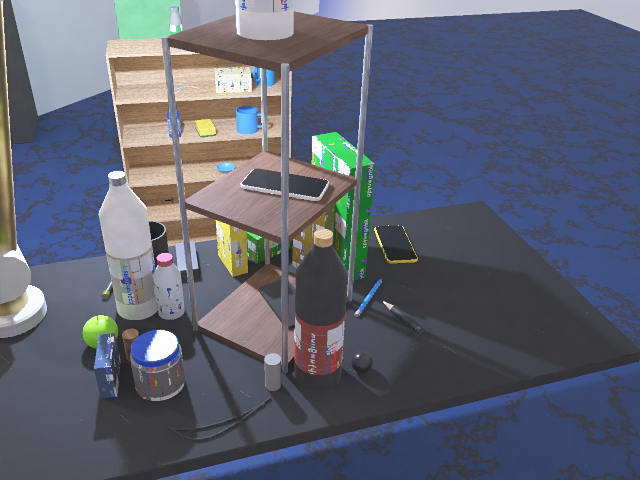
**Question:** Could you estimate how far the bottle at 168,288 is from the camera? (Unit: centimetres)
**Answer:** Looks like 122.6 cm.

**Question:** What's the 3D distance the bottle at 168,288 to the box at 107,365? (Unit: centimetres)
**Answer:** About 21.5 cm.

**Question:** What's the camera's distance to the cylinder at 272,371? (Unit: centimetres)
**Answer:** About 109.1 cm from the camera.

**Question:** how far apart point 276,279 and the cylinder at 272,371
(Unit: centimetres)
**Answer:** I get 31.6 cm.

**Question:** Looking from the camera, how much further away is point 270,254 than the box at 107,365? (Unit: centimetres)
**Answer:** Looks like 40.0 cm.

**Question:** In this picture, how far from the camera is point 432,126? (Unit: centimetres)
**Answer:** About 376.1 cm from the camera.

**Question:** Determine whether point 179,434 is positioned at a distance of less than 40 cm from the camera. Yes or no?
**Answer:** no

